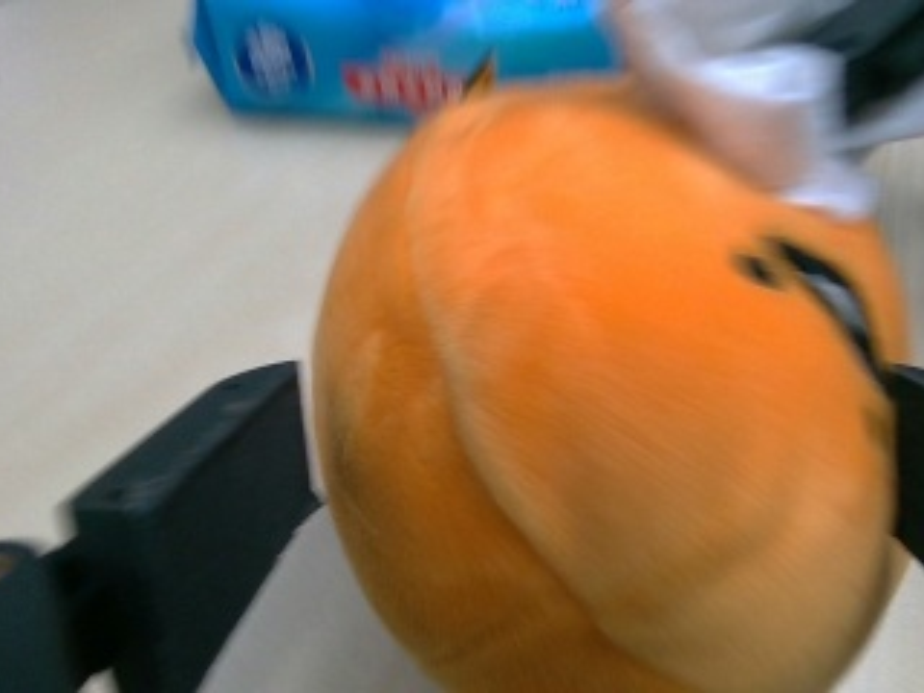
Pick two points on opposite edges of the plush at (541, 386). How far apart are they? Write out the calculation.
Actual size ≈ 7.3 cm
Edges: (316, 386), (882, 386)
Size in pixels = 882 − 316 = 566 px
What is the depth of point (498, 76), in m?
0.27
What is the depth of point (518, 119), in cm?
9.0
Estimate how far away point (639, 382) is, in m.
0.07
